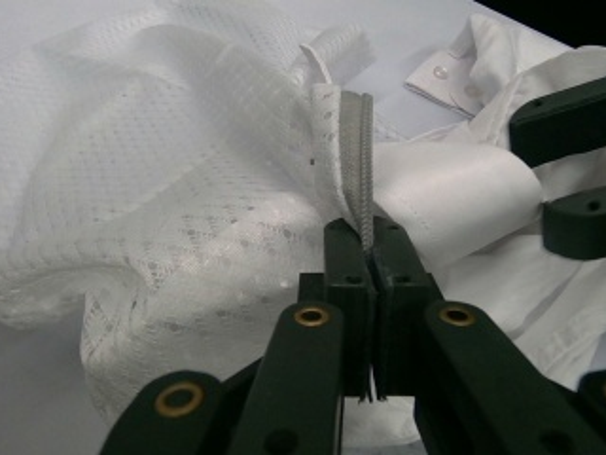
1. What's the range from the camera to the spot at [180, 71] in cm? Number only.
26.2
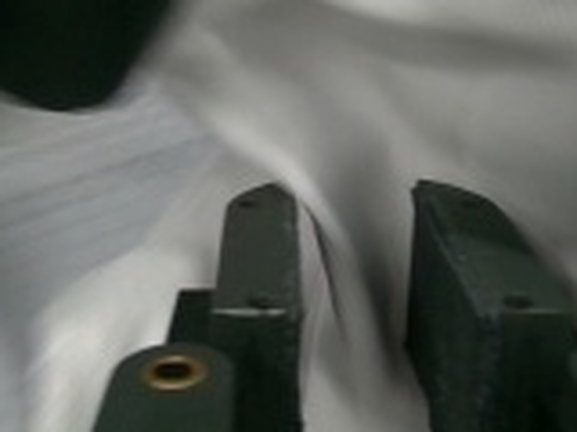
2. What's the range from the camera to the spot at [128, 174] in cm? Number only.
18.8
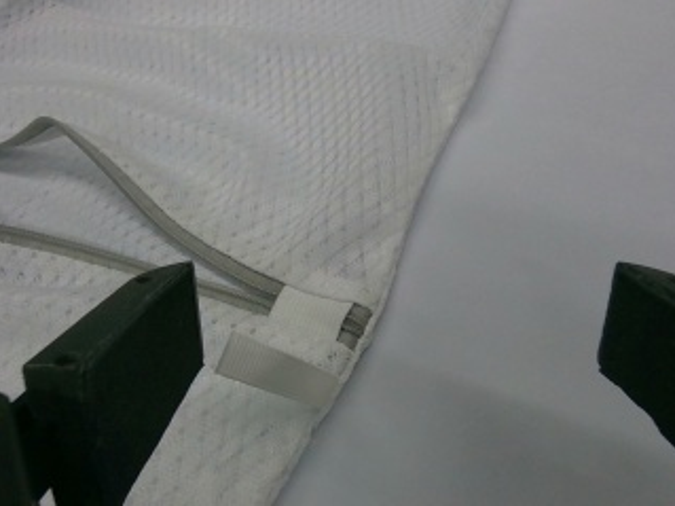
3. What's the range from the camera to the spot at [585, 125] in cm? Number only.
18.8
